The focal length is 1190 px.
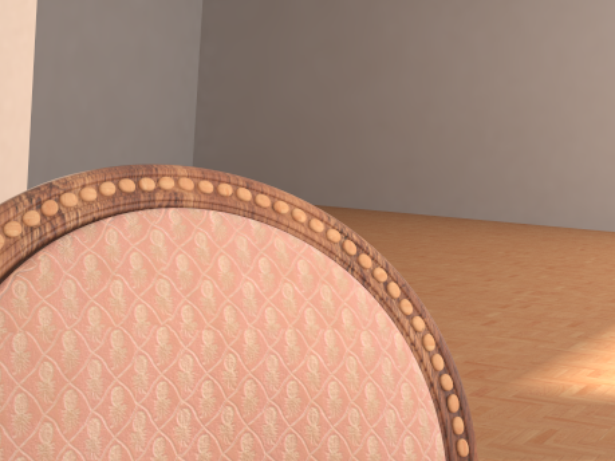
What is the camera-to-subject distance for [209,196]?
0.69 m

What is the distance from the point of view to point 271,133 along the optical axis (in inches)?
765

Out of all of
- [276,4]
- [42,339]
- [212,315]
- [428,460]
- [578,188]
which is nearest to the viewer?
[42,339]

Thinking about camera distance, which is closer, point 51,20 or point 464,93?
point 51,20

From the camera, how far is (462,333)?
6379 millimetres

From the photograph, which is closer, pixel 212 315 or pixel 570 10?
pixel 212 315

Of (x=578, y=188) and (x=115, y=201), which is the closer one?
(x=115, y=201)

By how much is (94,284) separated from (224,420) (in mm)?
104

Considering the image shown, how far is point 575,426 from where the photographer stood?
14.1ft

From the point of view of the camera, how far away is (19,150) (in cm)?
416

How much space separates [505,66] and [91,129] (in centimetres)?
621

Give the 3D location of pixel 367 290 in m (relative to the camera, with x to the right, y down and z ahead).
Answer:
(0.04, 0.04, 0.73)

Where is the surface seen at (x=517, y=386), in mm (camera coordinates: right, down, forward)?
(882, 654, 4974)

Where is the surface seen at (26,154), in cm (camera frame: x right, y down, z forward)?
(-99, -27, 419)

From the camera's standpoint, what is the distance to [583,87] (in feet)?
56.6

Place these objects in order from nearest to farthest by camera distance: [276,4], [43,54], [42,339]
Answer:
[42,339] → [43,54] → [276,4]

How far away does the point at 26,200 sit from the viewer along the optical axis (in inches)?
24.9

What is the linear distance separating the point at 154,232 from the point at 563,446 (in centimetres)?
352

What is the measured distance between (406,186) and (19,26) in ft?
47.9

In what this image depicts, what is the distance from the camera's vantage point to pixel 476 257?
11.2 m

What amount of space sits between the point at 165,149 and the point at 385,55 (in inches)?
152

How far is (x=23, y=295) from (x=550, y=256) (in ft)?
38.0

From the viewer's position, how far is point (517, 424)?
4.27m
